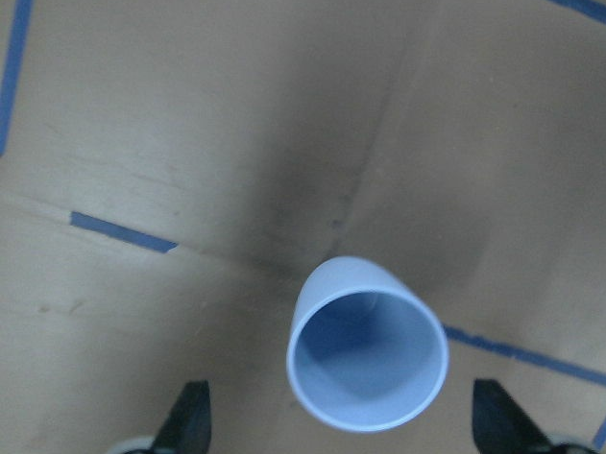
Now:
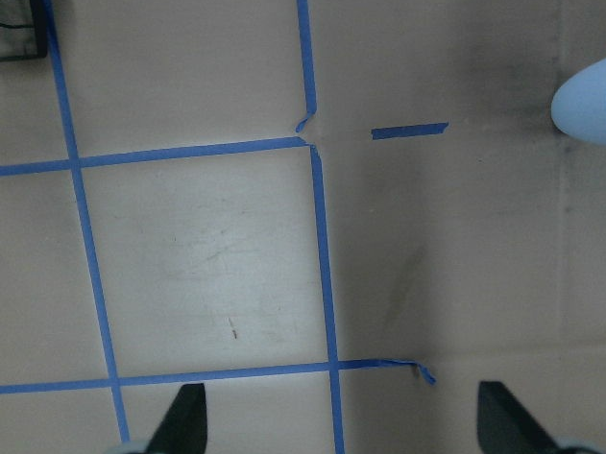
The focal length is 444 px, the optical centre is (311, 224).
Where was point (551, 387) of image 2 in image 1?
out of view
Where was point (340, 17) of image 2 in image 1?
[74, 46]
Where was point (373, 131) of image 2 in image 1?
[73, 214]
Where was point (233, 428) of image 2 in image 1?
out of view
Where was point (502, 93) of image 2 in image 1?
[258, 236]
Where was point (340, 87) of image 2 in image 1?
[46, 138]
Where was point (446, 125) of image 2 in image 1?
[172, 245]
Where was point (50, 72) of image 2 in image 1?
out of view
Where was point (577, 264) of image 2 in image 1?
out of view
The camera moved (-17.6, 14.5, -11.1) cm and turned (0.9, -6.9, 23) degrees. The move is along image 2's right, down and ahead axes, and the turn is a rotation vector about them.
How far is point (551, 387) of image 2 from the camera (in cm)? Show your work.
Match in image 1: out of view, so can't triangulate
Depth by eye ≈ 47.8 cm
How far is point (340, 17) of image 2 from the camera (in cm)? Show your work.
Match in image 1: (74, 46)
Lens distortion: small
Corrected for the turn = (74, 46) rotated by (-0.9, 6.9, -23) degrees = (94, 154)
Parallax in x = 94 - 340 = -246 px
Pixels from centre = 94 - 311 = -217 px
Depth = (focal length * move right - pixels from centre * move ahead) / parallax = (444 * (-17.6) - (-217) * (-11.1)) / (-246) = (-7814.4 - 2408.7) / (-246) = -10223.1 / (-246) = 41.6 cm
